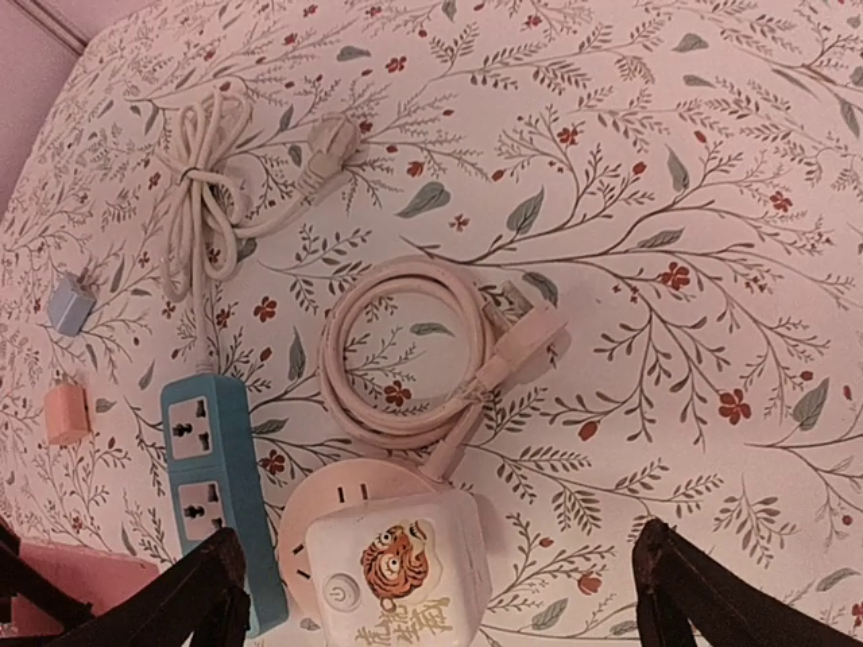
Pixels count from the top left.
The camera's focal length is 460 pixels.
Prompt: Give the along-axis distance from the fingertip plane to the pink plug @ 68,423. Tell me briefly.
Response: About 0.161 metres along the axis.

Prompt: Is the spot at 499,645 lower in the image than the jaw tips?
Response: Yes.

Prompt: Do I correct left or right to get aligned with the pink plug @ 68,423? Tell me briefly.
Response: The answer is left.

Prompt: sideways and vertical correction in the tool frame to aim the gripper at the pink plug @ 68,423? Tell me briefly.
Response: Move the gripper 0.294 metres left and 0.106 metres down.

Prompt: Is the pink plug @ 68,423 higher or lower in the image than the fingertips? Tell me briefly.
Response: The pink plug @ 68,423 is higher in the image.

